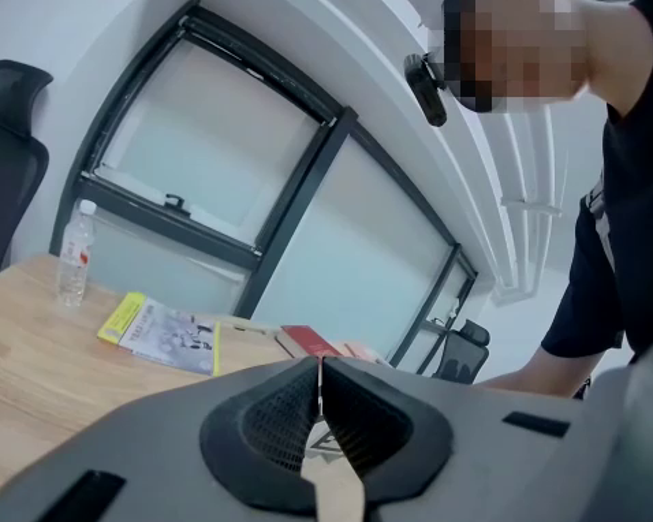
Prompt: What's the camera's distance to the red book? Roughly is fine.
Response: 69 centimetres.

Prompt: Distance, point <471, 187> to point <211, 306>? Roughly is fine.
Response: 189 centimetres.

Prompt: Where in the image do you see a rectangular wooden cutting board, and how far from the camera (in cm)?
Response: No rectangular wooden cutting board in this image.

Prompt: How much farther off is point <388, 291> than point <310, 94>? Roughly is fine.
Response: 85 centimetres.

